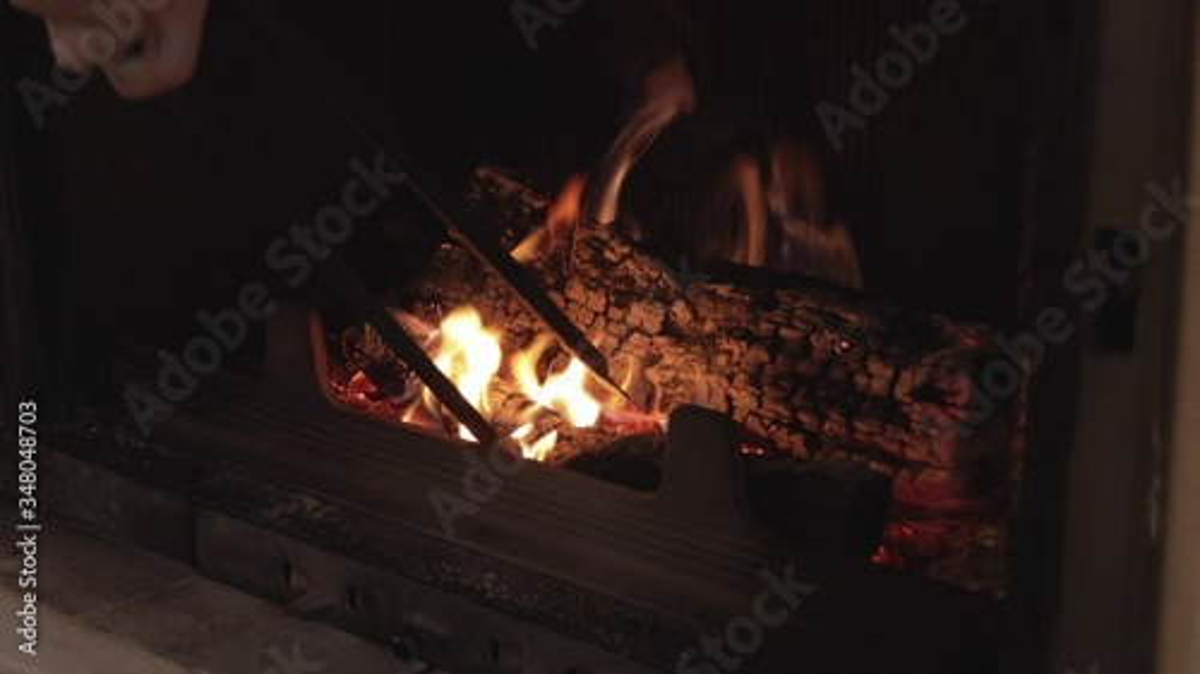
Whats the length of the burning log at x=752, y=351 about 0.33 metres
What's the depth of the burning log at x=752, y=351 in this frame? about 1.42 metres
